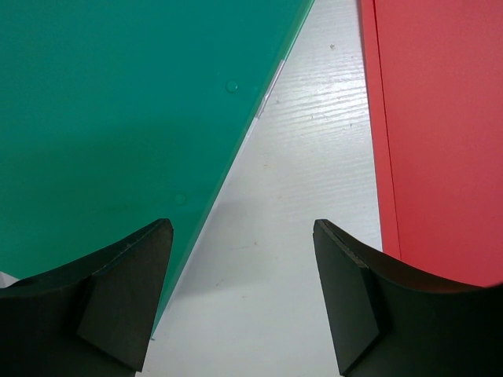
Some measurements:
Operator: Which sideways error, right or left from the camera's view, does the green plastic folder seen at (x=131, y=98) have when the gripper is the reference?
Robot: Left.
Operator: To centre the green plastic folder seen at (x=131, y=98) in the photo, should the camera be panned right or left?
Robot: Left.
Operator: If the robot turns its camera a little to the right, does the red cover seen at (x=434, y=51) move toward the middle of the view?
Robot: Yes.
